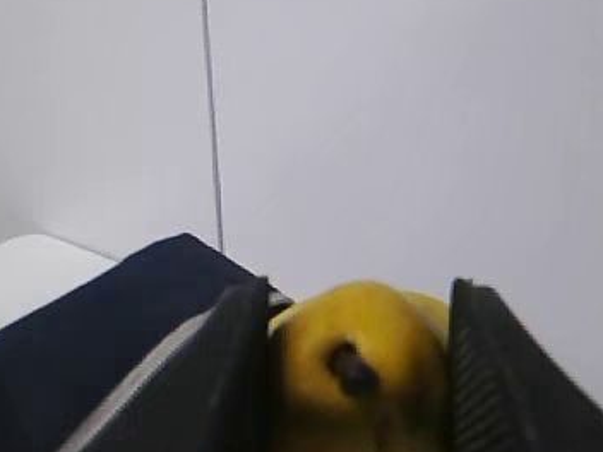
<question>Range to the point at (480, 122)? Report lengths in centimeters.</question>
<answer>51.0</answer>
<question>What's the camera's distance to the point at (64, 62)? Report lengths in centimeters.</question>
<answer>70.7</answer>
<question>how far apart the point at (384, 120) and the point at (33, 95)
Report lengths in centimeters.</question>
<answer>35.3</answer>
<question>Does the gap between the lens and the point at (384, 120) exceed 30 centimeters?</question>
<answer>Yes</answer>
